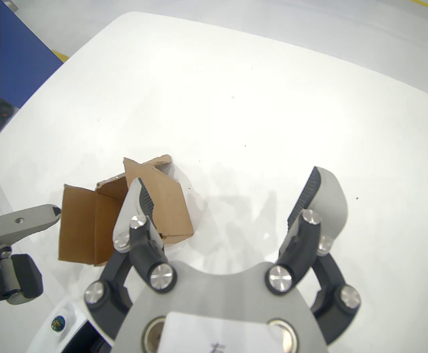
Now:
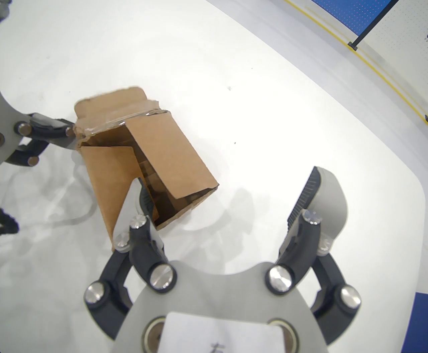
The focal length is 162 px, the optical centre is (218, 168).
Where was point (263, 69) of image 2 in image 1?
[264, 64]
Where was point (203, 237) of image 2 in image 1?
[227, 234]
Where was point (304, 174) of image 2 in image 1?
[325, 158]
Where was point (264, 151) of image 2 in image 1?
[276, 145]
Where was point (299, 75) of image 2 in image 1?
[306, 54]
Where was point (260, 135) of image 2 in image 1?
[269, 131]
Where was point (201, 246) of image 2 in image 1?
[226, 241]
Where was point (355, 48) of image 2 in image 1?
out of view
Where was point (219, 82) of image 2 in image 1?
[221, 94]
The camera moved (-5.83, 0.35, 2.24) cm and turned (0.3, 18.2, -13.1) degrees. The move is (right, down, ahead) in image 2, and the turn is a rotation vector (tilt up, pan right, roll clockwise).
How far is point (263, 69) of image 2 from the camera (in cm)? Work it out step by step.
Same point in image 1: (264, 64)
Lens distortion: small
Corrected for the turn = (264, 64) rotated by (-0.3, -18.2, 13.1) degrees = (232, 78)
Disparity in x = 232 - 263 = -31 px
Pixels from centre = 232 - 218 = 14 px
Depth = (focal length × move right - pixels from centre × move ahead) / disparity = (162 × (-5.83) - 14 × 2.24) / (-31) = (-944.46 - 31.36) / (-31) = -975.82 / (-31) = 31.5 cm
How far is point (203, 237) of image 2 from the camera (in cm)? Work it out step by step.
Same point in image 1: (227, 234)
Lens distortion: small
Corrected for the turn = (227, 234) rotated by (-0.3, -18.2, 13.1) degrees = (158, 233)
Disparity in x = 158 - 203 = -45 px
Pixels from centre = 158 - 218 = -60 px
Depth = (focal length × move right - pixels from centre × move ahead) / disparity = (162 × (-5.83) - (-60) × 2.24) / (-45) = (-944.46 - (-134.4)) / (-45) = -810.06 / (-45) = 18.0 cm
